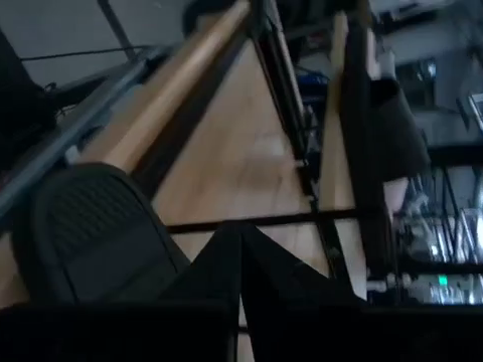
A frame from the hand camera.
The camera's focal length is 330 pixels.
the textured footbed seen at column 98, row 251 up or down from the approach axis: Down
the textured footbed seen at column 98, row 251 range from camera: 174 mm
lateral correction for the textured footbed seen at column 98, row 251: Left
